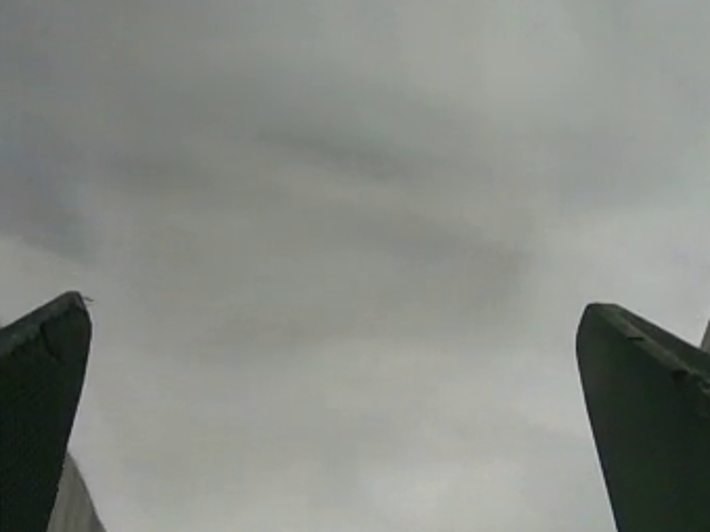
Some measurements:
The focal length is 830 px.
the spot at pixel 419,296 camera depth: 7.1 in
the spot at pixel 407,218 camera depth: 6.5 in
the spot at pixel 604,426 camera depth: 5.4 in
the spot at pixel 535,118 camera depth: 6.0 in
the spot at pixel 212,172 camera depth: 6.1 in
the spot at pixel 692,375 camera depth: 4.2 in
